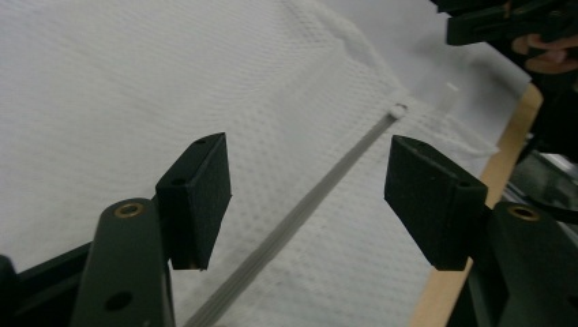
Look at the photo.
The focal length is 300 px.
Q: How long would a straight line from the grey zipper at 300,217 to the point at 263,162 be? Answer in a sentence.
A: The segment joining the grey zipper at 300,217 and the point at 263,162 has a length of 1.7 inches.
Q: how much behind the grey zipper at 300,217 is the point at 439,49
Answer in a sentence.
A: Relative to the grey zipper at 300,217, the point at 439,49 is further back by 6.4 inches.
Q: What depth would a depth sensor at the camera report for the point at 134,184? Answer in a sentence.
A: The depth at the point at 134,184 is 6.3 inches.
